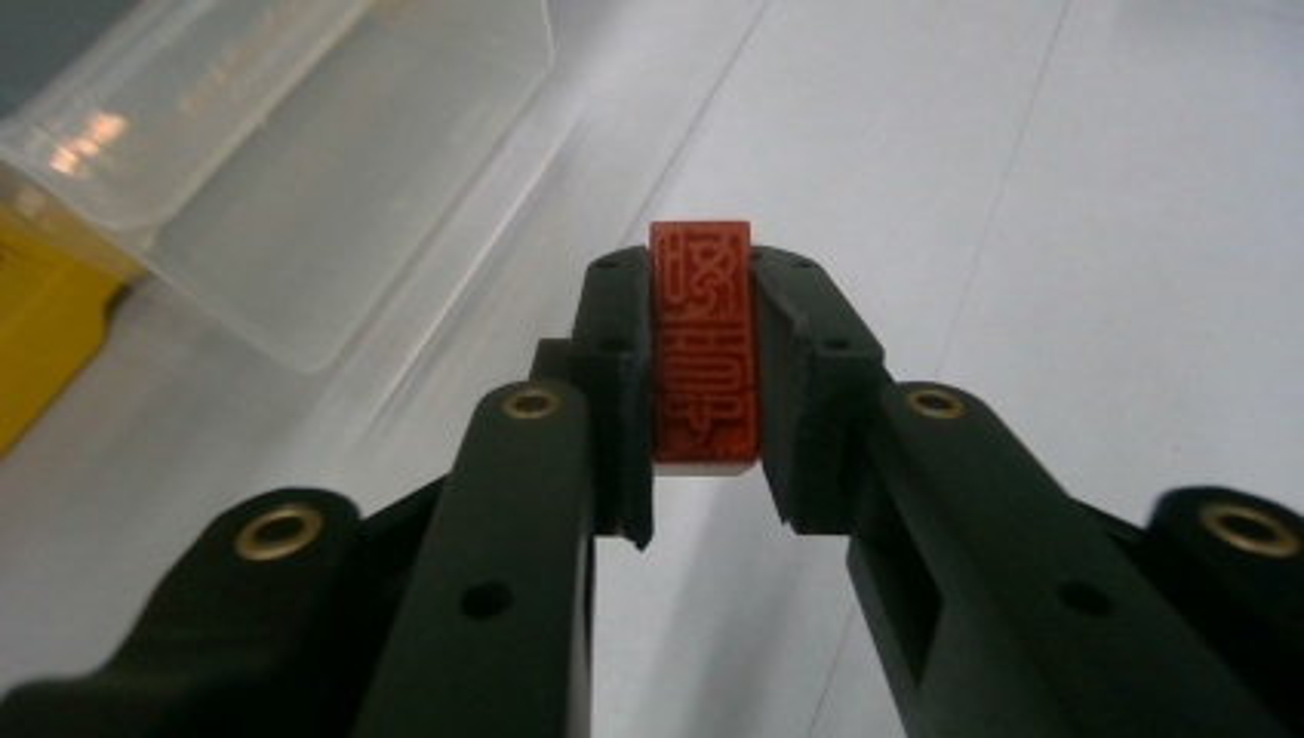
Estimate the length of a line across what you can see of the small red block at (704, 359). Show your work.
True size ~ 4.0 cm
Edges: (704, 222), (704, 462)
Apparent size = 462 - 222 = 240 px
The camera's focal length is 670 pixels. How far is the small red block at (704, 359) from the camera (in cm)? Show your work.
Depth = focal length * true size / apparent size = 670 * 4.0 / 240 = 11.2 cm
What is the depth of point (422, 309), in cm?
18.5
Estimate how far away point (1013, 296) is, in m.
0.175
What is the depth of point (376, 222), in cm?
19.8
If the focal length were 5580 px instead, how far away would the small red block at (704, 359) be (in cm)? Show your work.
Depth = focal length * true size / apparent size = 5580 * 4.0 / 240 = 93.0 cm
